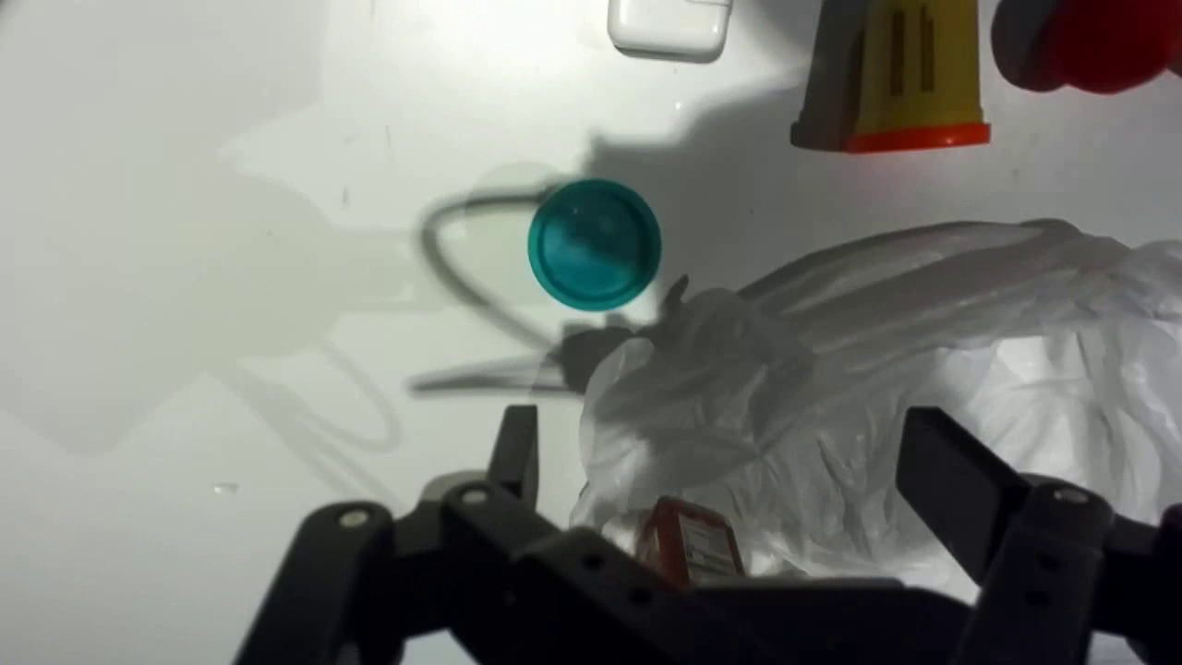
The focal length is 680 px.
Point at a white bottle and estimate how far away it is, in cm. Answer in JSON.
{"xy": [658, 26], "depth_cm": 25.4}
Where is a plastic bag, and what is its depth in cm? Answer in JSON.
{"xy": [995, 321], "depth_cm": 28.0}
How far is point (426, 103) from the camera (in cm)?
29.4
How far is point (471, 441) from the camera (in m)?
0.353
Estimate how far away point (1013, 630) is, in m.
0.077
